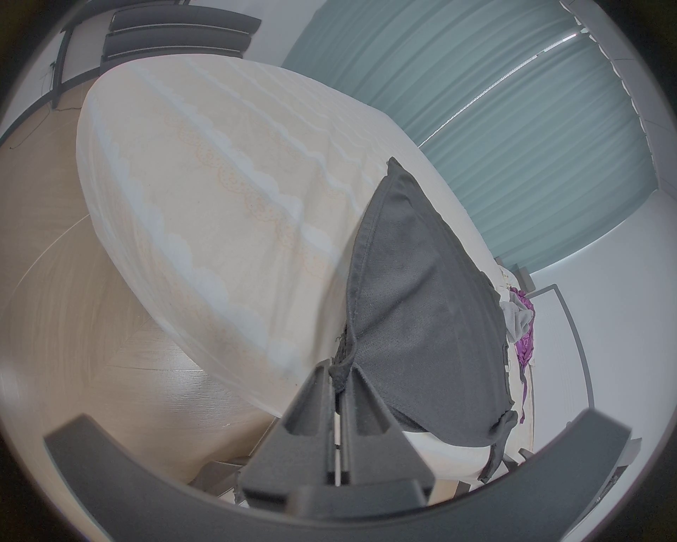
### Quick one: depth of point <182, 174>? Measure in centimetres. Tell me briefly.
The distance from the camera to point <182, 174> is 8.8 centimetres.

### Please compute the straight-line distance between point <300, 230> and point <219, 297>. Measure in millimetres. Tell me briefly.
A straight line from point <300, 230> to point <219, 297> would be 69 millimetres long.

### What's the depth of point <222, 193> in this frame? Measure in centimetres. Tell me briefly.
Looking through the camera, point <222, 193> is about 10.1 centimetres away.

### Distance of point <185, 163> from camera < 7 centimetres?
No.

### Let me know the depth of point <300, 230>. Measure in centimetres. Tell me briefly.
Measured from the camera, point <300, 230> is 12.7 centimetres away.

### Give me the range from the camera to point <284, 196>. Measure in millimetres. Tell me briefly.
In camera coordinates, point <284, 196> has a depth of 129 millimetres.

